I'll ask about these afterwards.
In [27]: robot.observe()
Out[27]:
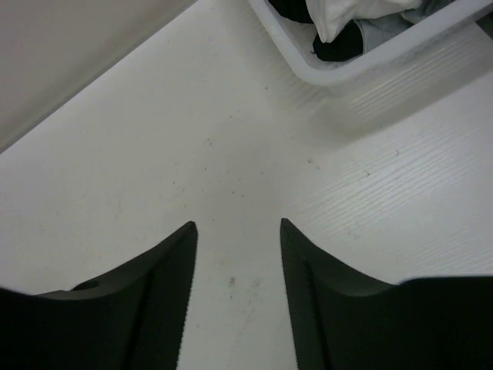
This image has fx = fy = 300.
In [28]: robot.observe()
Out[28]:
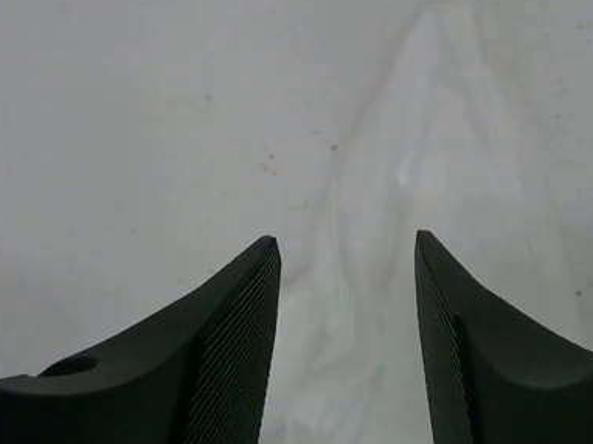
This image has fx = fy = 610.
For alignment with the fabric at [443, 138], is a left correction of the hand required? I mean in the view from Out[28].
no

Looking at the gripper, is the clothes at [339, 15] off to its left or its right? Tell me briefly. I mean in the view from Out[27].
Pretty sure it's right.

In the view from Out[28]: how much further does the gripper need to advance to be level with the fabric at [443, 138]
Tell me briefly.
Around 0.111 metres to go.

